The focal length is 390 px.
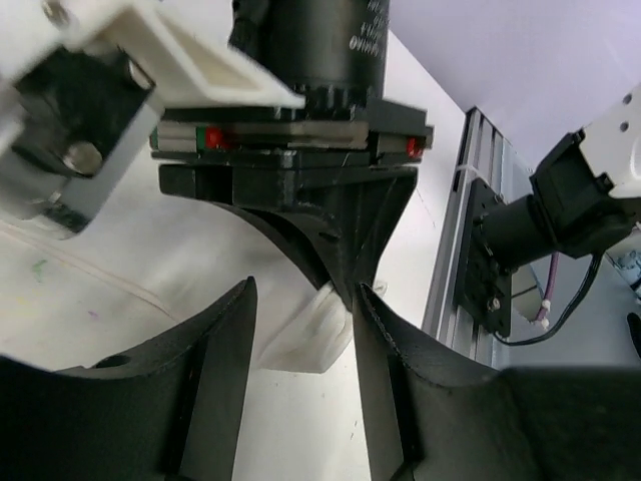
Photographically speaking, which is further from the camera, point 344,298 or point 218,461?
point 344,298

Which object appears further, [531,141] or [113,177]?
[531,141]

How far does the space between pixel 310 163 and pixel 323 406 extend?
0.530 ft

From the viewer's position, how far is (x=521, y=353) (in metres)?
0.373

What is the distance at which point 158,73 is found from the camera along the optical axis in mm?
82

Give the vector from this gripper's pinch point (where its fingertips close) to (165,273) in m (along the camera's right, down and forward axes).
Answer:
(-0.072, -0.002, 0.050)

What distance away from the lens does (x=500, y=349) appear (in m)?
0.354

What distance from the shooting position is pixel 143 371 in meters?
0.065

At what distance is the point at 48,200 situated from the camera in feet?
0.235

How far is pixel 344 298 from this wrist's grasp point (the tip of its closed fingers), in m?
0.041

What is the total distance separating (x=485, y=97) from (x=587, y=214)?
34.9 centimetres

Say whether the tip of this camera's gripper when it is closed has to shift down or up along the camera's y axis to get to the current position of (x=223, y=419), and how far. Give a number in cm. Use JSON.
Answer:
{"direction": "down", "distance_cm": 2.8}

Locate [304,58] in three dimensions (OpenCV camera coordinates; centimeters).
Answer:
(-0.4, -5.6, 11.9)

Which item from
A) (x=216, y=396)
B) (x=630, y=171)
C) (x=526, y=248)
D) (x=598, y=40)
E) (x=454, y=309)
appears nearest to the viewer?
(x=216, y=396)

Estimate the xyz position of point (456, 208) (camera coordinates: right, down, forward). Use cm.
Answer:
(15.0, -3.7, 42.8)

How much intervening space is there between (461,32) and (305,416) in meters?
0.553

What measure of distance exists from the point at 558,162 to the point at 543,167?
1.7 cm

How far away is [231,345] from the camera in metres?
0.108

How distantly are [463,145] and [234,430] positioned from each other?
1.653 feet

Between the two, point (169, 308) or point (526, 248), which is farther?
point (526, 248)

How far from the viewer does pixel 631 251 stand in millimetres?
698

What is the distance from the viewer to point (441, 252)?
0.372m

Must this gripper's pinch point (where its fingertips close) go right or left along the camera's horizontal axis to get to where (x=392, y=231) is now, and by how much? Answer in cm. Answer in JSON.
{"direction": "right", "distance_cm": 4.1}

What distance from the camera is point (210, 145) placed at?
0.117m

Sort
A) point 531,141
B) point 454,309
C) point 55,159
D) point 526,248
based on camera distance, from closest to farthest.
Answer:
point 55,159 → point 454,309 → point 526,248 → point 531,141

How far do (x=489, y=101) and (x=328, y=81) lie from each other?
0.565 meters

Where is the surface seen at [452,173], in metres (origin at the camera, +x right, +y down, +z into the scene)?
(0.157, -0.082, 0.462)
